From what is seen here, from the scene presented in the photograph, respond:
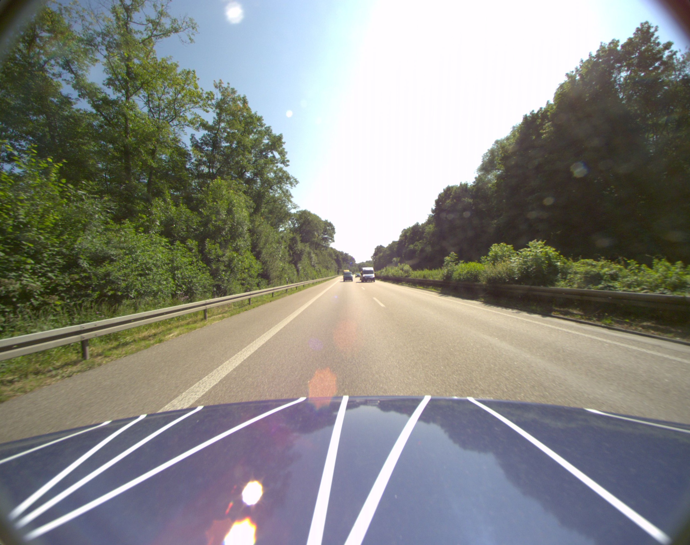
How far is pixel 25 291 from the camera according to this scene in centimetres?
579

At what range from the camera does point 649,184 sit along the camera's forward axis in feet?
61.9

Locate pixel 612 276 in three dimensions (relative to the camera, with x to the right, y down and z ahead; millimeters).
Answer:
(7902, 50, 7199)

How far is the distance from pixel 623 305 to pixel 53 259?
15.3 meters

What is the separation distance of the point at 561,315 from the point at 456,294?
6.94 metres

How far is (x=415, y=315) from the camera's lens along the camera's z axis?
903 cm

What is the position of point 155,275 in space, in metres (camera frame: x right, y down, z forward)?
(-7.18, 0.01, 9.11)

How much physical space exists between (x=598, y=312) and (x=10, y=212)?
50.6 feet

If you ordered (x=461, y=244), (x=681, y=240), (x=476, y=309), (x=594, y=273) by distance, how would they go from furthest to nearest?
(x=461, y=244), (x=681, y=240), (x=476, y=309), (x=594, y=273)

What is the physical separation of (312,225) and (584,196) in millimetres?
65289

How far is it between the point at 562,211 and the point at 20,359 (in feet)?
113

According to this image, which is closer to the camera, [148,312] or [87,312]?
[87,312]

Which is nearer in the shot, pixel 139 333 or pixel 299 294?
pixel 139 333

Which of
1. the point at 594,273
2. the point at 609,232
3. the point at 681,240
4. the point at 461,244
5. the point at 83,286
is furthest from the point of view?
the point at 461,244

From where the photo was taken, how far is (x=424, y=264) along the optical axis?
7352 cm

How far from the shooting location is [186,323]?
940 centimetres

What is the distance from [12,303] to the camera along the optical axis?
219 inches

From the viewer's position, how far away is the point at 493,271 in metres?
11.2

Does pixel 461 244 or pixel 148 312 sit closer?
pixel 148 312

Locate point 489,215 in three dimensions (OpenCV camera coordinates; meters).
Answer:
(27.92, -11.59, 47.32)

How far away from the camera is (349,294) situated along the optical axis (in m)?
18.5

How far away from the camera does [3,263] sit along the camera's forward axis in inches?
221

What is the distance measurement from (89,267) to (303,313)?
691 centimetres
